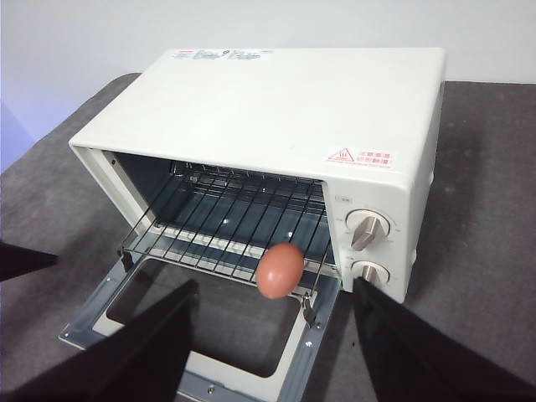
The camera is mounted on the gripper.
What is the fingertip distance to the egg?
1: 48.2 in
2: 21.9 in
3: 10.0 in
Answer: 3: 10.0 in
